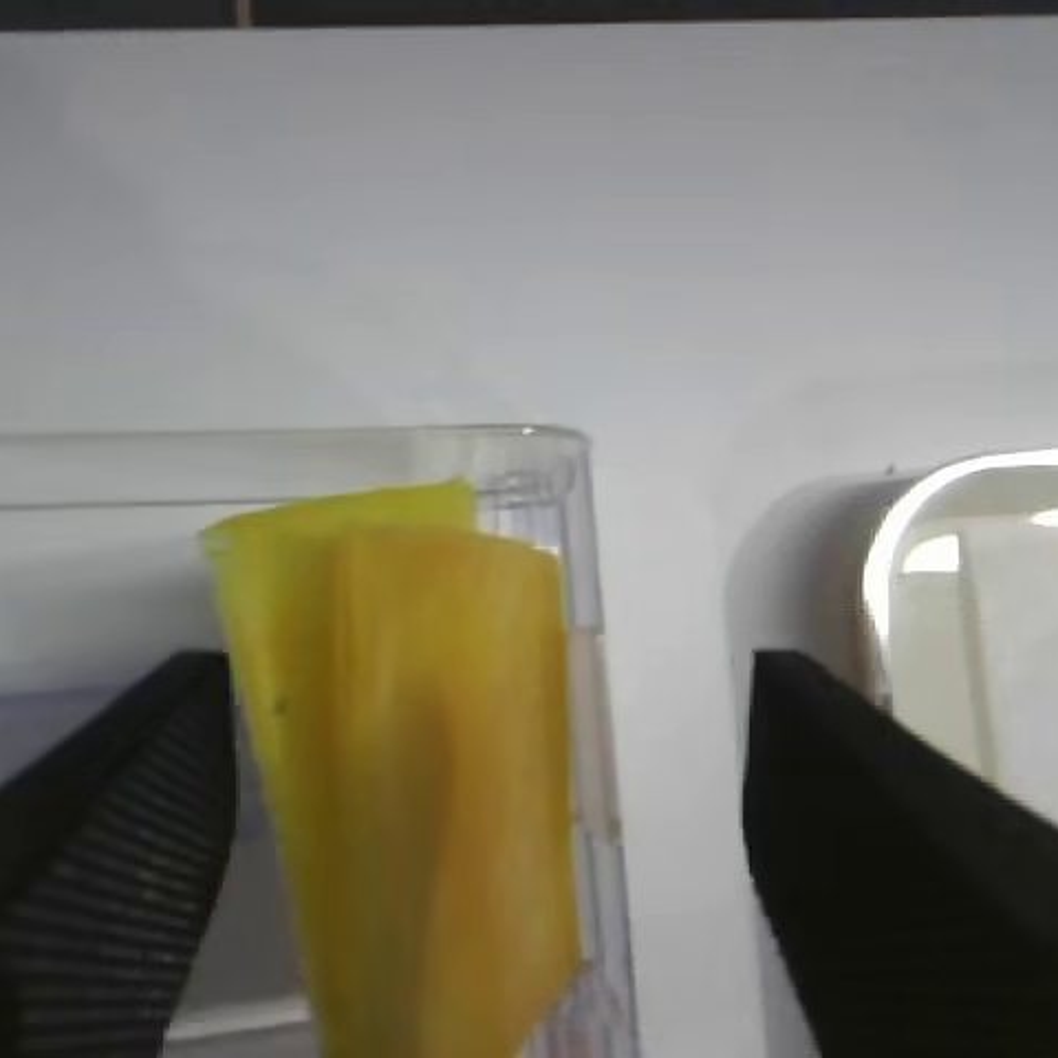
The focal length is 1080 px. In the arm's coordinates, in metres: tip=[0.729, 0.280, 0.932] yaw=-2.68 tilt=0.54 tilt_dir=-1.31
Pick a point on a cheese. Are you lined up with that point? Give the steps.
Cheese: at (413, 748)
Spot straight below the gripper: (461, 706)
Error right in the picture ≈ -0.007 m
Error up in the picture ≈ -0.005 m
Picture right, in the arm's axes = (cos(yaw), sin(yaw)) = (cos(-2.68), sin(-2.68)) = (-0.895, -0.445)
Picture up, in the arm's axes = (-sin(yaw), cos(yaw)) = (0.445, -0.895)
Move = error right · picture right + error up · picture up = -0.007 · (-0.895, -0.445) + (-0.005) · (0.445, -0.895) = (0.004, 0.008) m
Goal = tip + move = (0.729, 0.280) + (0.004, 0.008) = (0.733, 0.288) m
Length of the move = √(0.004² + 0.008²) = 0.009 m
Lined up (within 0.02 m)? 0.009 < 0.02, so yes
